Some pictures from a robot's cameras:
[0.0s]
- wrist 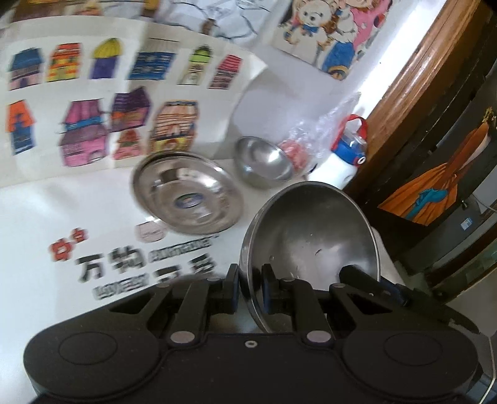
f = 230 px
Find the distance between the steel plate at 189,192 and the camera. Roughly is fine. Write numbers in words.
three hundred fifty-seven millimetres

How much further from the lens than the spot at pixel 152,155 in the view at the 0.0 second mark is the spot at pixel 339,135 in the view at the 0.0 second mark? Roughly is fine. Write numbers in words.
one hundred nine millimetres

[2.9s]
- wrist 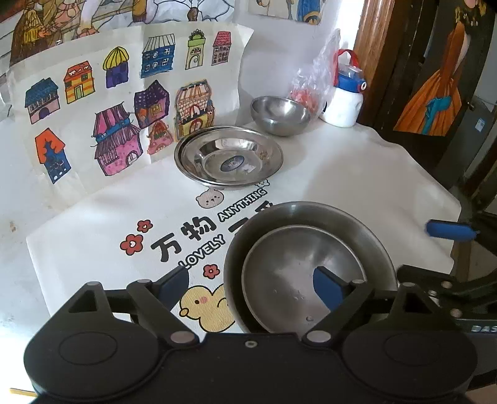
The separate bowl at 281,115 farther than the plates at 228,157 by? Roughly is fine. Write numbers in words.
eighty-six millimetres

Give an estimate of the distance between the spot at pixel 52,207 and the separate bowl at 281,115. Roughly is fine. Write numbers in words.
four hundred seventy-four millimetres

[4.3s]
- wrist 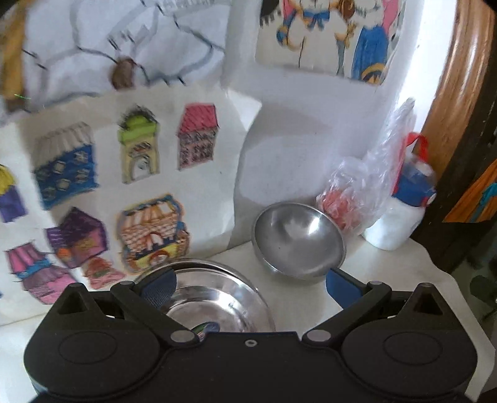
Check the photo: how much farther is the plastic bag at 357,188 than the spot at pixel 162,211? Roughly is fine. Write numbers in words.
sixty-three millimetres

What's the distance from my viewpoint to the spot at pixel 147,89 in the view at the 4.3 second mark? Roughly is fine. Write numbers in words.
one hundred forty millimetres

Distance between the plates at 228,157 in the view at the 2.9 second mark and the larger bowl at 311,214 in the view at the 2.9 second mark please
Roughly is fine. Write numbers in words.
one hundred ninety-eight millimetres

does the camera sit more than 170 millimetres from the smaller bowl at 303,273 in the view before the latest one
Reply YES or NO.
YES

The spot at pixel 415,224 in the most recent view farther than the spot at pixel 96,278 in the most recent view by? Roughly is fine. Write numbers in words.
ninety-nine millimetres

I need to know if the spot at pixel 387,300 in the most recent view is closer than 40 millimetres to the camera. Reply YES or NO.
NO

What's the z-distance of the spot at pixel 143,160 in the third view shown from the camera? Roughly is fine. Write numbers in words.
one hundred seventy-eight millimetres

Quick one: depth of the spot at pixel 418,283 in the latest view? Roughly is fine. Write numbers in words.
three hundred fourteen millimetres

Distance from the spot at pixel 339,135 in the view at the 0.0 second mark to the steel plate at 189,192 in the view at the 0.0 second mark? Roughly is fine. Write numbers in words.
three hundred twenty-six millimetres

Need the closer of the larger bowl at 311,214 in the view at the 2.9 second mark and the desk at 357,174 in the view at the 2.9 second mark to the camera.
the larger bowl

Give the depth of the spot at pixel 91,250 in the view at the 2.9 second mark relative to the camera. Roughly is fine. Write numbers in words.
two hundred fifty-two millimetres

